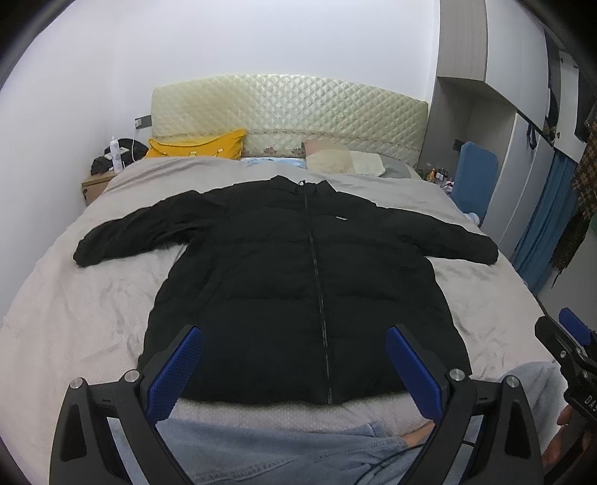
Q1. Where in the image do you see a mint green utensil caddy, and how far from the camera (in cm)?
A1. I don't see any mint green utensil caddy in this image.

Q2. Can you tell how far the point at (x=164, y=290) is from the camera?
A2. 36.2 cm, roughly.

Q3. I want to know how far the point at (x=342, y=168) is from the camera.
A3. It's 103.4 cm away.

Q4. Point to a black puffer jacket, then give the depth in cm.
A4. (x=298, y=269), 43.6 cm

